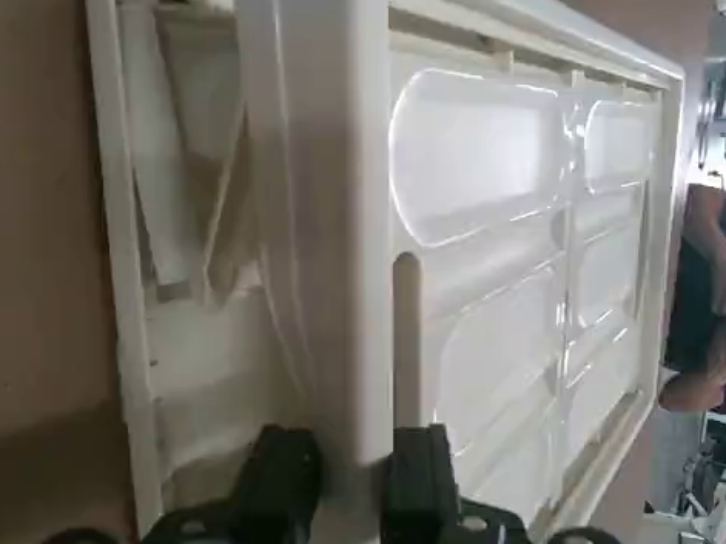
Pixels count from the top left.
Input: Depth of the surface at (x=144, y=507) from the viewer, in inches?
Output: about 8.5 inches
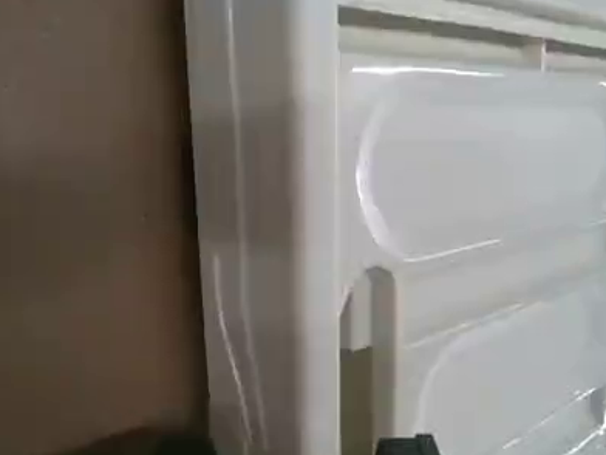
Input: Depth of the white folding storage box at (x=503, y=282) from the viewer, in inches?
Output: about 8.4 inches
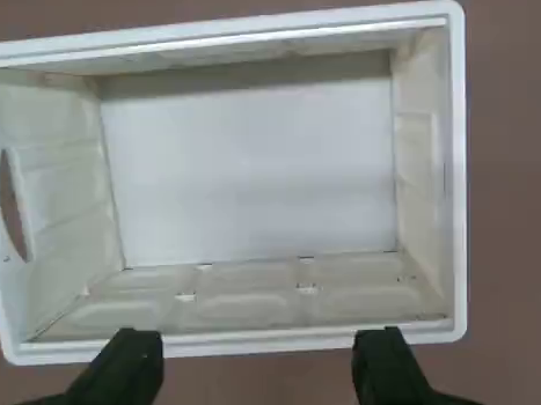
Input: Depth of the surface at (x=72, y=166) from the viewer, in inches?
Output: about 20.1 inches
